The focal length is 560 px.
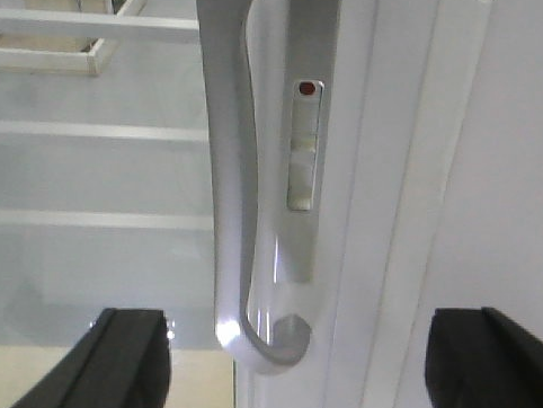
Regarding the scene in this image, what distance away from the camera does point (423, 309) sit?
1.370 ft

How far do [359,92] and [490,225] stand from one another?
0.141 m

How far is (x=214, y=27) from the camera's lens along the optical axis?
9.57 inches

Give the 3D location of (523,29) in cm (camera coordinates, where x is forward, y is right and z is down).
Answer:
(29.5, 13.5, -9.3)

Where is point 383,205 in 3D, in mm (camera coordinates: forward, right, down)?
(351, 71, 1)

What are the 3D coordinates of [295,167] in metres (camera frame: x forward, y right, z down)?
(0.333, 0.014, -0.022)

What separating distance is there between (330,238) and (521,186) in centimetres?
12.7

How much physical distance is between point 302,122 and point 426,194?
0.325ft

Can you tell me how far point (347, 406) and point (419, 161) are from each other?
9.19 inches

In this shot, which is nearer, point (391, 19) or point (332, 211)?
point (391, 19)

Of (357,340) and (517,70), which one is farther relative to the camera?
(357,340)

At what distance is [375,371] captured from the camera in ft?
1.476

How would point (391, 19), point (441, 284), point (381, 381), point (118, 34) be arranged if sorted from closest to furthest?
point (391, 19) → point (118, 34) → point (441, 284) → point (381, 381)

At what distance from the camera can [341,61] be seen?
29.7cm

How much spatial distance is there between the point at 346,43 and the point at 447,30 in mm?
54

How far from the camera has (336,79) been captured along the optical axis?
0.303m

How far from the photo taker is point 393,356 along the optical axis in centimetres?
44.2

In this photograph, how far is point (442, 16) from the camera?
0.286 m

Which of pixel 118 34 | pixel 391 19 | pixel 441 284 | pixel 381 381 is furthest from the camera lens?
pixel 381 381

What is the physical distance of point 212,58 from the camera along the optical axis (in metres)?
0.251

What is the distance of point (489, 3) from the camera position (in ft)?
0.937

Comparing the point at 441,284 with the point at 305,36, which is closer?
the point at 305,36

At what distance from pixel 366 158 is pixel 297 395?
0.224m
